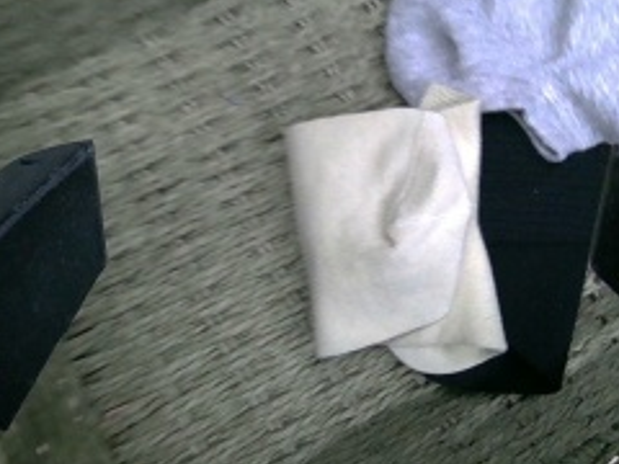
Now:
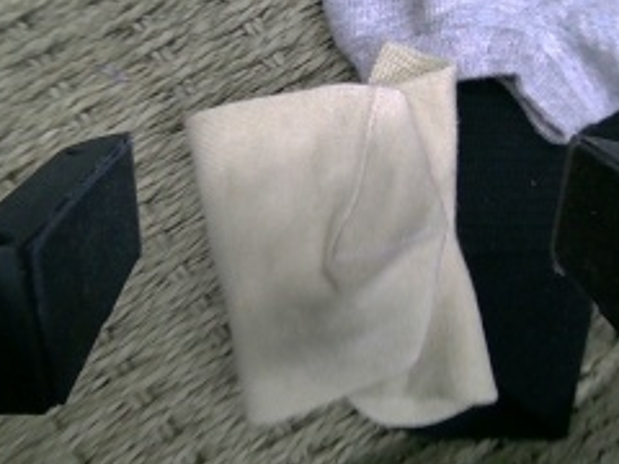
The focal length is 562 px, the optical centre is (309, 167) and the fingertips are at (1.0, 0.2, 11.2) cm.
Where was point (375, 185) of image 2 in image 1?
[423, 175]
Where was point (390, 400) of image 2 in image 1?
[424, 351]
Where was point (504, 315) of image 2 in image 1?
[513, 293]
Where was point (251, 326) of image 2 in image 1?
[327, 276]
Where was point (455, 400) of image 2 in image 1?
[475, 346]
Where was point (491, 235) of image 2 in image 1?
[504, 228]
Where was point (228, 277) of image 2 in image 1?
[312, 240]
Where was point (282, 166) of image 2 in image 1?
[356, 162]
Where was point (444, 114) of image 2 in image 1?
[472, 133]
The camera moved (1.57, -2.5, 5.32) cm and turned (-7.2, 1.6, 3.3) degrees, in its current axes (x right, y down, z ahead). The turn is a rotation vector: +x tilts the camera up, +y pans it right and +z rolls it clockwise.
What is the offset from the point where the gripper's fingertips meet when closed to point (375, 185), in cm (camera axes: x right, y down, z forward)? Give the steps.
In image 1: (423, 175)
Lens distortion: small
With the camera's turn undone = (423, 175) rotated by (7.2, -1.6, -3.3) degrees = (406, 98)
Shift in y = 98 - 185 = -87 px
Pixels from centre = 98 - 167 = -69 px
Depth = (focal length · move down - pixels from centre · move ahead) / shift = (562 · (-2.5) - (-69) · 5.32) / (-87) = (-1405 - (-367.08)) / (-87) = -1037.92 / (-87) = 11.9 cm
Right of the camera = (x - centre x) · depth / focal length = (375 - 309) · 11.9 / 562 = 1.4 cm
Down from the camera = (y - centre y) · depth / focal length = (185 - 167) · 11.9 / 562 = 0.4 cm
Offset = (right, down, depth) - fingertips = (1.4, 0.4, 11.9) - (1.0, 0.2, 11.2) = (0.4, 0.2, 0.7) cm
Would the fingertips close on that exact spot? maybe
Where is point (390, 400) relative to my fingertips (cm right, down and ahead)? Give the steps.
In image 1: (424, 351)
Lens distortion: small
With the camera's turn undone = (424, 351) rotated by (7.2, -1.6, -3.3) degrees = (412, 269)
Shift in y = 269 - 400 = -131 px
Pixels from centre = 269 - 167 = 102 px
Depth = (focal length · move down - pixels from centre · move ahead) / shift = (562 · (-2.5) - 102 · 5.32) / (-131) = (-1405 - 542.64) / (-131) = -1947.64 / (-131) = 14.9 cm
Right of the camera = (x - centre x) · depth / focal length = (390 - 309) · 14.9 / 562 = 2.1 cm
Down from the camera = (y - centre y) · depth / focal length = (400 - 167) · 14.9 / 562 = 6.2 cm
Offset = (right, down, depth) - fingertips = (2.1, 6.2, 14.9) - (1.0, 0.2, 11.2) = (1.1, 6.0, 3.7) cm
Would the fingertips close on that exact spot? no
